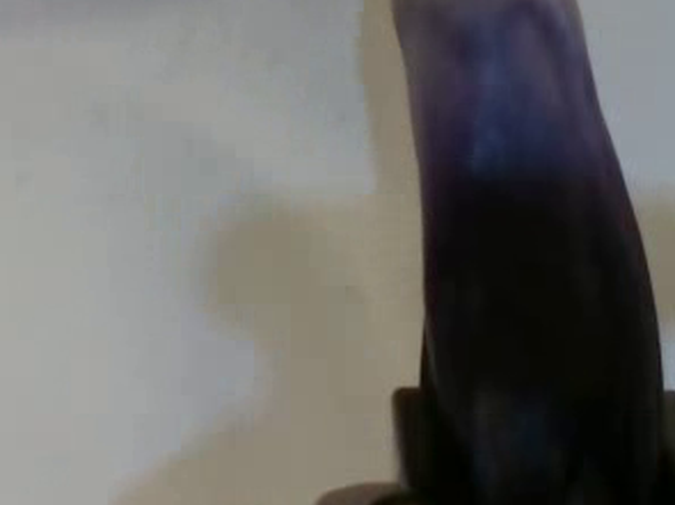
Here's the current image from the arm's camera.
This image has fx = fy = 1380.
Input: Identify the one closer to the camera: the spot at pixel (536, 65) or the spot at pixel (143, 426).
A: the spot at pixel (143, 426) B: the spot at pixel (536, 65)
Output: B
Input: Report the depth value at the spot at pixel (88, 330).
A: 284mm B: 565mm C: 143mm D: 1120mm
Output: A
Input: For this photo, is the spot at pixel (289, 341) or the eggplant at (518, 186) closer to the camera?
A: the spot at pixel (289, 341) B: the eggplant at (518, 186)
Output: B
Input: Depth reading at the spot at pixel (19, 229)?
A: 594mm B: 1224mm C: 288mm D: 2523mm
Output: C
Input: Given 93mm, is the spot at pixel (625, 293) nearer the camera than that?
A: Yes B: No
Output: B
Input: Checking: how far is the spot at pixel (209, 465) from my camera right now?
A: 279mm B: 583mm
Output: A
